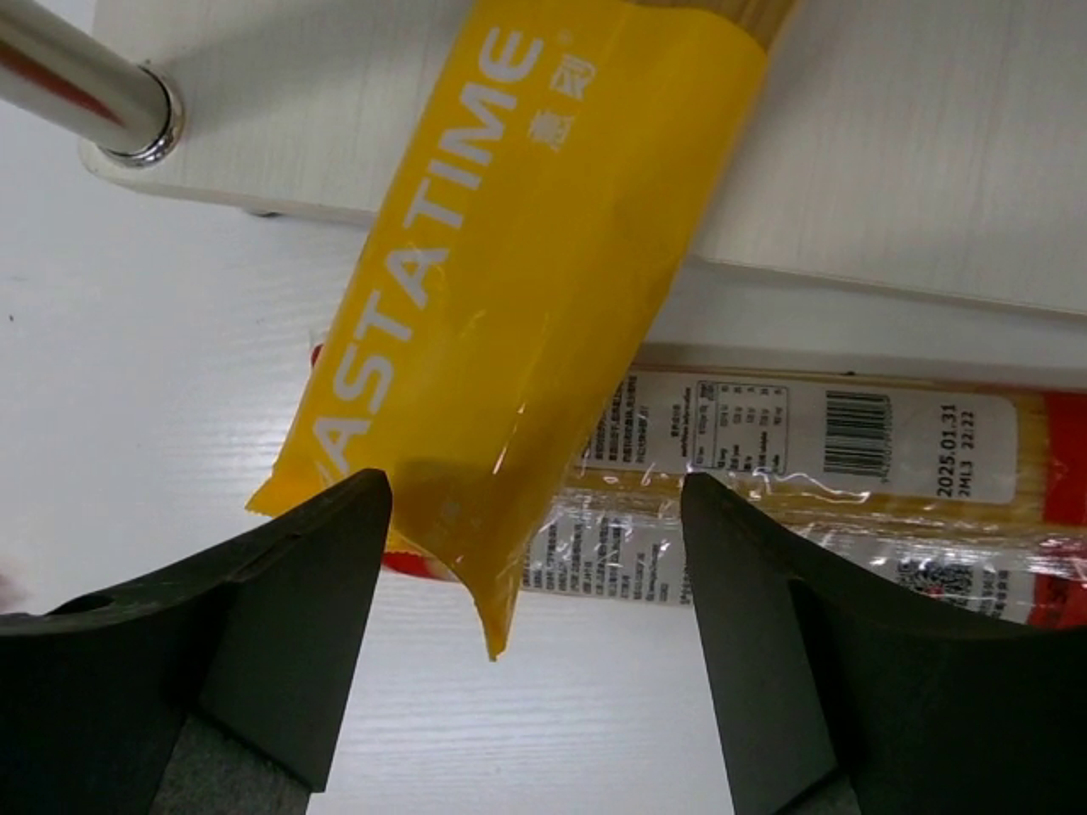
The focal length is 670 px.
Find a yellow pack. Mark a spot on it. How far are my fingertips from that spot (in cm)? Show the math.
Where the fingertips would meet: pixel (532, 488), depth: about 14.9 cm
Yellow pack: pixel (583, 119), depth: about 15.2 cm
Ahead = object depth - fingertip depth = 15.2 - 14.9 = 0.3 cm
Right of the fingertips: about 1.2 cm
Down from the fingertips: about -8.4 cm
Total distance = sqrt(ahead^2 + right^2 + down^2) = sqrt(0.3^2 + 1.2^2 + (-8.4)^2) = 8.5 cm
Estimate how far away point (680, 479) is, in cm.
21.8
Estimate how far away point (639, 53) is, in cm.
14.9
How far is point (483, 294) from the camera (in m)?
0.15
